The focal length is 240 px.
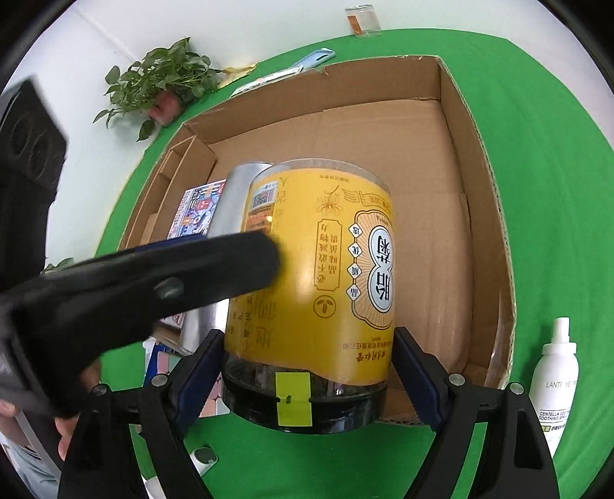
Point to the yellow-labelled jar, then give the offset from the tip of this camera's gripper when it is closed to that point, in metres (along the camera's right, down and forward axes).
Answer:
(319,276), offset (0.003, -0.033, -0.043)

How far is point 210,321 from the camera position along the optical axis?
0.146 meters

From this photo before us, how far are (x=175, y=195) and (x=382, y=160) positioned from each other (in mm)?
280

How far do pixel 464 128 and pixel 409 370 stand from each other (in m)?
0.219

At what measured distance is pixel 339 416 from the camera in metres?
0.077

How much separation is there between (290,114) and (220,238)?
33.9cm

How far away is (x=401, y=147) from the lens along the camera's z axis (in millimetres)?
225

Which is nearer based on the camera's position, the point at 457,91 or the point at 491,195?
the point at 491,195

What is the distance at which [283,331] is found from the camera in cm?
8.3

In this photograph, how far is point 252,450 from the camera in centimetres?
18.8

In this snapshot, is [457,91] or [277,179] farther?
[457,91]

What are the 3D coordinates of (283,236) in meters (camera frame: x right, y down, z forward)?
(-0.009, -0.012, 0.091)

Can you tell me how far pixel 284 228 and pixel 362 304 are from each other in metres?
0.042

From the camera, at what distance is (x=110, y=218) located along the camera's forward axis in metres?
0.631

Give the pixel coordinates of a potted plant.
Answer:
(165, 85)

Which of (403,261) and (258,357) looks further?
(403,261)

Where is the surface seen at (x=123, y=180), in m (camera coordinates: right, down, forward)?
(-0.735, -0.349, 0.690)

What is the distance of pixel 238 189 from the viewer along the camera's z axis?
7.01 inches

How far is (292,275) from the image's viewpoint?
0.087 meters

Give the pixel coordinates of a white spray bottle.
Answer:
(557,384)
